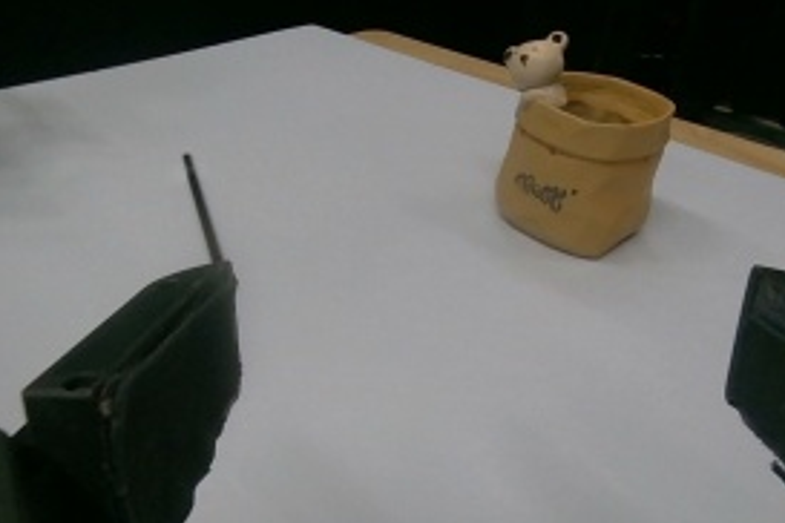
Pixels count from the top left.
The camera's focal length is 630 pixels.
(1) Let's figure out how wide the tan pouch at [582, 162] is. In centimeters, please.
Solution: About 7.5 centimeters across.
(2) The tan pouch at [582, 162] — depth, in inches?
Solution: It's about 12.1 inches away.
